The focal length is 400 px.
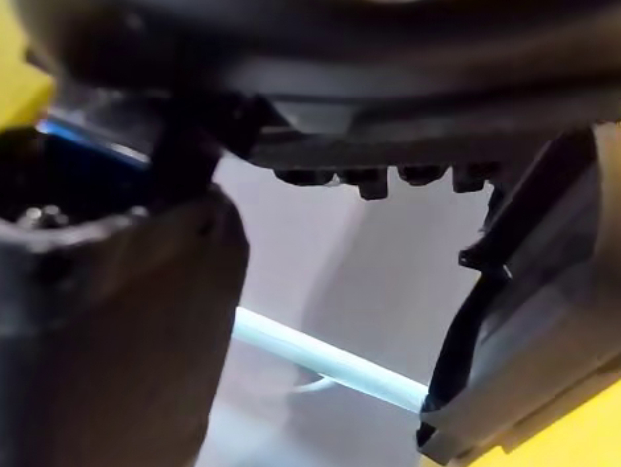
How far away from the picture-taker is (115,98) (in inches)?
2.14

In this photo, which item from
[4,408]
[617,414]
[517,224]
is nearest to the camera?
[4,408]

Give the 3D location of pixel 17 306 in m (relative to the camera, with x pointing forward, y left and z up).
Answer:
(0.043, 0.029, -0.007)

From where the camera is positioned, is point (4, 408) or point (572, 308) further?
point (572, 308)

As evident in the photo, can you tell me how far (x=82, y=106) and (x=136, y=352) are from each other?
32mm

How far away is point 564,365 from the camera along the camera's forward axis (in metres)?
0.149

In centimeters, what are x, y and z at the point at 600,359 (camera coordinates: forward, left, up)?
(13.1, -10.4, -4.5)

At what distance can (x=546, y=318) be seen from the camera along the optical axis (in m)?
0.160

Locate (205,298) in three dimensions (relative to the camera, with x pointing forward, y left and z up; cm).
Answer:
(6.4, 1.6, -1.0)

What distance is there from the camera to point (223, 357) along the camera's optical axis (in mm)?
74

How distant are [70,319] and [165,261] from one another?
1.3cm

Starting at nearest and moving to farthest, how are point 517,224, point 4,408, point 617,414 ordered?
1. point 4,408
2. point 617,414
3. point 517,224

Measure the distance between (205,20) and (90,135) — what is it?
19mm

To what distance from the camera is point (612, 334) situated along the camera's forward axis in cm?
12.1

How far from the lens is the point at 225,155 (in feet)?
0.208

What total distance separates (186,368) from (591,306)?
12.8 centimetres

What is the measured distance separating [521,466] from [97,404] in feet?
0.567

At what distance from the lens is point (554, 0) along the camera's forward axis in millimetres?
45

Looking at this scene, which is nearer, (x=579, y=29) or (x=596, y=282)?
(x=579, y=29)

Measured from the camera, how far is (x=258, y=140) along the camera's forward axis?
6.4 centimetres

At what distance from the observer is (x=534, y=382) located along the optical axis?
16.3 cm

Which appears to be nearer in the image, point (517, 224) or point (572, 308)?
point (572, 308)

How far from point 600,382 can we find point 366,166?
0.133 m
